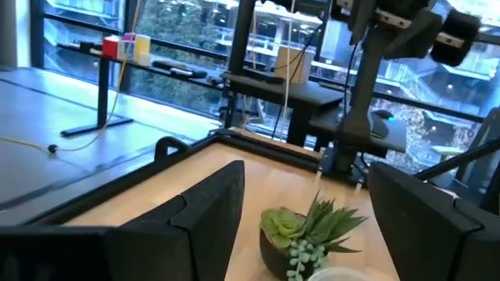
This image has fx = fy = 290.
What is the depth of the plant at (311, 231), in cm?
40.0
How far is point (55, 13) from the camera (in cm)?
377.2
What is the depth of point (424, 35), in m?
0.34
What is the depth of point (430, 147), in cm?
301.7
